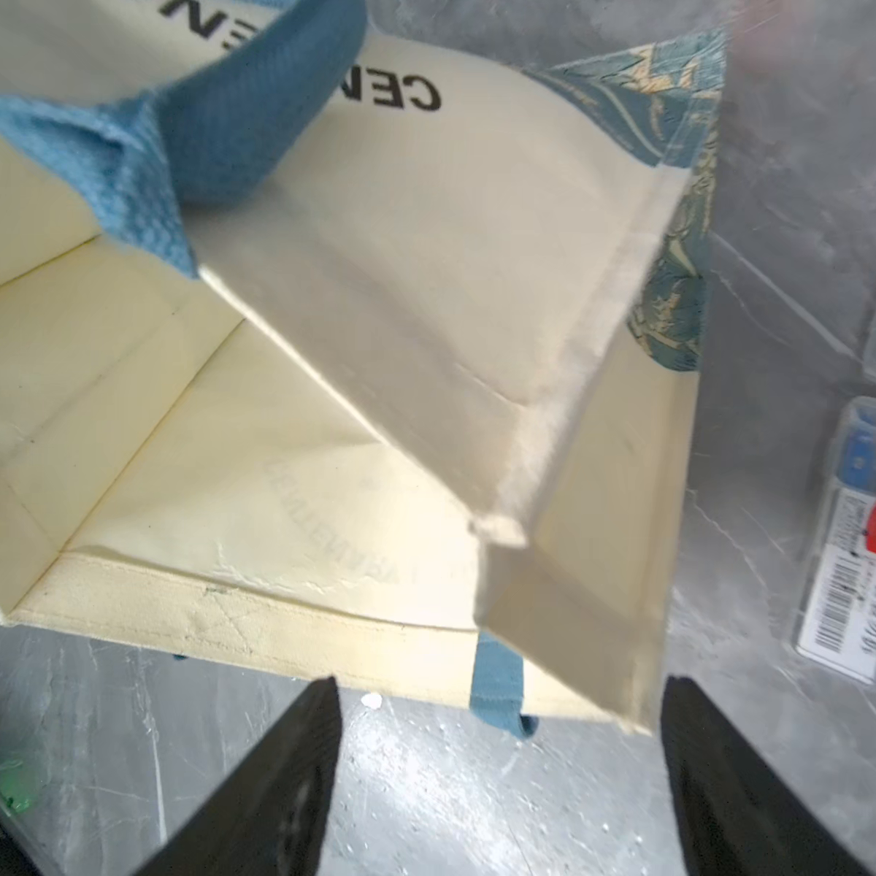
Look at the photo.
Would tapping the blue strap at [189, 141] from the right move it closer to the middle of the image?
no
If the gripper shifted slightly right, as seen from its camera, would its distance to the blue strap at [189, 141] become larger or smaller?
larger
